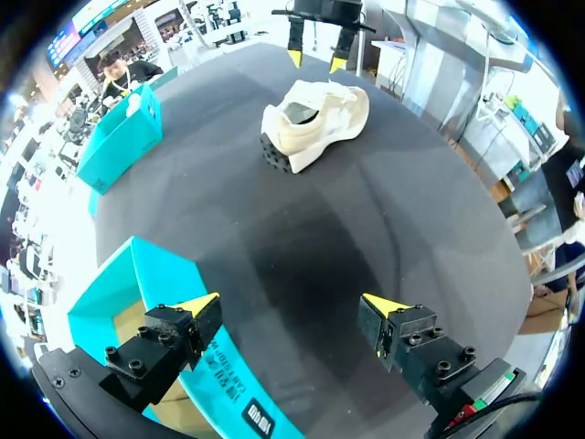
farther of the surface at (x=159, y=223) and the surface at (x=154, y=176): The surface at (x=154, y=176)
the surface at (x=235, y=217) observed depth: 12.7 in
viewer distance to the surface at (x=431, y=119): 22.7 in
distance from camera to the surface at (x=185, y=244): 12.3 in
estimated 3D distance, the surface at (x=159, y=223) to the surface at (x=235, y=217): 7.0 in
the surface at (x=339, y=192) distance from lens: 12.6 in
